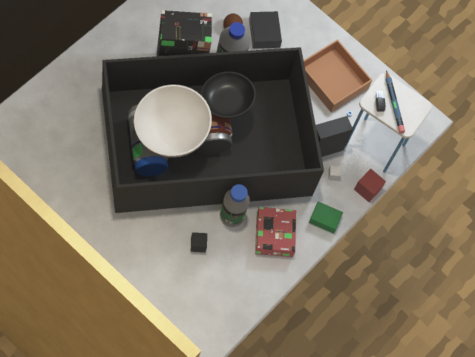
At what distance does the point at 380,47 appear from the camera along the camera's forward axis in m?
3.171

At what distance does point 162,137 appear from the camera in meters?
2.148

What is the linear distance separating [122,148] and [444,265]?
3.543 ft

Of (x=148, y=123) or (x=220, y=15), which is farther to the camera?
(x=220, y=15)

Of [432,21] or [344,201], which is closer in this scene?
[344,201]

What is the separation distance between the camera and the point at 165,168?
7.075 feet

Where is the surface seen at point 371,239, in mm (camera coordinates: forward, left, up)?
(2934, -342, -154)

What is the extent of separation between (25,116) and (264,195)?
1.588 ft

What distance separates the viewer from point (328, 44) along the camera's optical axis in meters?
2.355

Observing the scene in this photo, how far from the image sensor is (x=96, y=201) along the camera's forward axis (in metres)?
2.154

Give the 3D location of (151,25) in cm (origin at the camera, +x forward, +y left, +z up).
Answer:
(232.3, 17.3, 30.8)

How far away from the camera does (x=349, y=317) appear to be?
2.841 m

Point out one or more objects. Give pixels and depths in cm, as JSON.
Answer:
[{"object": "cube", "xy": [369, 185], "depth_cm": 219.2}, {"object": "box", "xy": [265, 30], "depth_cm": 231.8}]

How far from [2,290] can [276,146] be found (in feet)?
2.082

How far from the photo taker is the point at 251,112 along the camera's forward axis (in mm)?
2266

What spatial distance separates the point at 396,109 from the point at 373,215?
35.14 inches

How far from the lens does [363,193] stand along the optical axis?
2212 millimetres

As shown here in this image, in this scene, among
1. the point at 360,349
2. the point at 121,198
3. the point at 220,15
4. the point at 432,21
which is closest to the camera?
the point at 121,198
